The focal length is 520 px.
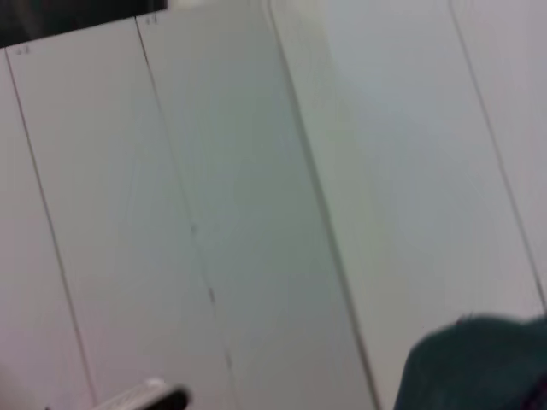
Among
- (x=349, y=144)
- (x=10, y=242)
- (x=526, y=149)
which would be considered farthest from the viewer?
(x=10, y=242)

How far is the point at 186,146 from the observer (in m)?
1.456

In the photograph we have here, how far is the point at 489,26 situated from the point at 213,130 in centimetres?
95.7

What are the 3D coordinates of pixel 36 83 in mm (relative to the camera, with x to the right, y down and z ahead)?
(-666, -339, 1431)

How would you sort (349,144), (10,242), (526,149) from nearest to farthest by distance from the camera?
(526,149) → (349,144) → (10,242)

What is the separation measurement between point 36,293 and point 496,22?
127.2 centimetres

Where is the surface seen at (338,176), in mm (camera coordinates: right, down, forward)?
(142, -73, 1235)

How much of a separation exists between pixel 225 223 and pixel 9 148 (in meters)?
0.611

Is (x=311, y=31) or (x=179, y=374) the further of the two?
(x=179, y=374)

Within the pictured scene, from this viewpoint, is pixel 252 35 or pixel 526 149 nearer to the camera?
pixel 526 149

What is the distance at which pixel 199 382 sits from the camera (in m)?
1.412

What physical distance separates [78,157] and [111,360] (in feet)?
1.829

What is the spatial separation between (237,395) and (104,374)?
359mm

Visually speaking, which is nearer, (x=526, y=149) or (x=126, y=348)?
(x=526, y=149)

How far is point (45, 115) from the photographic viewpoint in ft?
4.677

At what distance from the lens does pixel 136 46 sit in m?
1.468

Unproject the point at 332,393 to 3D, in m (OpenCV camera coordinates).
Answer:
(0.145, 0.515, 1.436)

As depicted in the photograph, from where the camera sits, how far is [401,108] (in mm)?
857

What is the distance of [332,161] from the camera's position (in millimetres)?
1254

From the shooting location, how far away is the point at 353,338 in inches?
56.99

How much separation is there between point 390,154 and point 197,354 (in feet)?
2.651

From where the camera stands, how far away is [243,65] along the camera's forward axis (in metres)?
1.488

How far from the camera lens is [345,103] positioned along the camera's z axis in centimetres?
107.4
